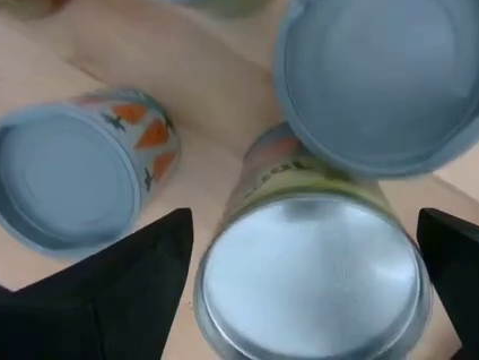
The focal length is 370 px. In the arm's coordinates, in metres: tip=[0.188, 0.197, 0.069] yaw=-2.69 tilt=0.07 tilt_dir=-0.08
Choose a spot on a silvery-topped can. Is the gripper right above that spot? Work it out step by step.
Silvery-topped can: pixel (307, 275)
Spot straight below the gripper: (311, 221)
Error right in the picture ≈ -0.002 m
Error up in the picture ≈ -0.006 m
Picture right, in the arm's axes = (cos(yaw), sin(yaw)) = (cos(-2.69), sin(-2.69)) = (-0.900, -0.436)
Picture up, in the arm's axes = (-sin(yaw), cos(yaw)) = (0.436, -0.900)
Move = error right · picture right + error up · picture up = -0.002 · (-0.900, -0.436) + (-0.006) · (0.436, -0.900) = (-0.001, 0.006) m
Target = tip + move = (0.188, 0.197) + (-0.001, 0.006) = (0.187, 0.203) m
Length of the move = √((-0.001)² + 0.006²) = 0.006 m
Lined up (within 0.02 m)? 0.006 < 0.02, so yes
